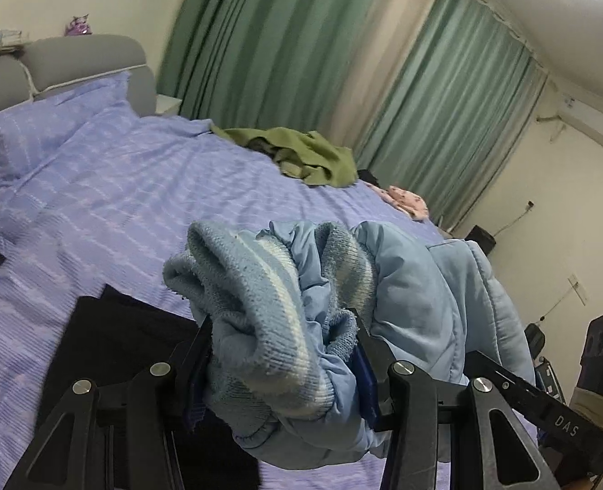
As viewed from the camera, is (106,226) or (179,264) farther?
(106,226)

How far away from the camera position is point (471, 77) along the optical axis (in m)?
1.83

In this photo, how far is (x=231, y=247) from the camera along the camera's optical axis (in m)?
0.10

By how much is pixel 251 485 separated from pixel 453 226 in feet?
10.41

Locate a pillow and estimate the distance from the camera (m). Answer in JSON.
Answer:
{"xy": [54, 128], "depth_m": 0.461}

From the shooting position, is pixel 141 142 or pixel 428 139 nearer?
pixel 141 142

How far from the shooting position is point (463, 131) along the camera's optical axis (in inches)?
85.42

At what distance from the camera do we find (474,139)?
2.20 meters

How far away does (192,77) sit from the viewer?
67.82 inches

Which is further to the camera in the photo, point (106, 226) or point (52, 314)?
point (106, 226)

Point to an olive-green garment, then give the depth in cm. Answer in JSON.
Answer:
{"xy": [302, 155], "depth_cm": 126.9}

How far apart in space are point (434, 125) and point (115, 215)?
98.08 inches

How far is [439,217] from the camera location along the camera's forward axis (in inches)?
107.61

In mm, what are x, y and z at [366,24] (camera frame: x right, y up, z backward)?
(534, 1670, -1599)

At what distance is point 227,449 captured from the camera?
268 millimetres

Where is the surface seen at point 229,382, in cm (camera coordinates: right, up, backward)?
(-2.4, -4.7, -8.5)

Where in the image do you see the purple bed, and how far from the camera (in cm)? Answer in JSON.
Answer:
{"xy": [126, 190], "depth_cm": 53.5}

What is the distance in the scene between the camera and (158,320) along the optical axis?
355mm

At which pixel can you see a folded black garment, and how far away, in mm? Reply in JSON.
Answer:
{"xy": [126, 367], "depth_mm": 292}

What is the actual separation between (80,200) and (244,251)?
533mm

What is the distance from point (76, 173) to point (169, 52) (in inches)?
70.72
